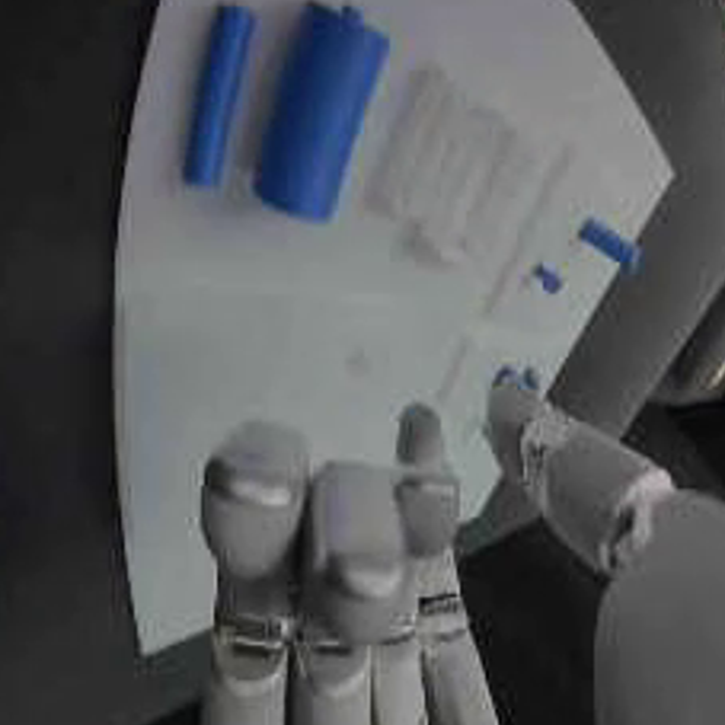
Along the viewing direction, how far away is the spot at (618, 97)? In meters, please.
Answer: approximately 0.235 m
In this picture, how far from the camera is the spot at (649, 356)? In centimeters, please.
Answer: approximately 56.1 cm
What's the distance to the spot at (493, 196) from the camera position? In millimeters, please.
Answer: approximately 238 mm
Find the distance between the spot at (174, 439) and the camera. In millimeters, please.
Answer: approximately 213 mm
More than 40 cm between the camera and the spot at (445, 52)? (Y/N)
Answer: N
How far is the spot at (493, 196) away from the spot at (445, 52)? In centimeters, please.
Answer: approximately 7.8 cm
